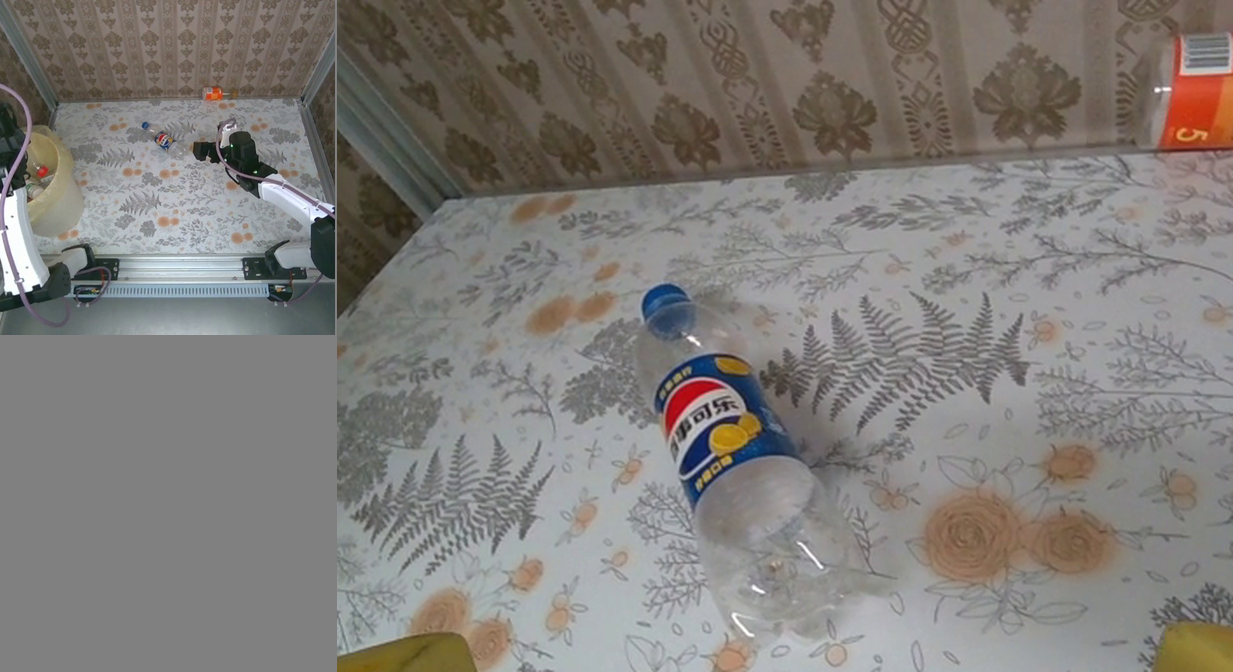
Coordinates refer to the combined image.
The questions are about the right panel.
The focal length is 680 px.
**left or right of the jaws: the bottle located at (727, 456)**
Left.

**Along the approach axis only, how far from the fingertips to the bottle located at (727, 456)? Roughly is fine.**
188 mm.

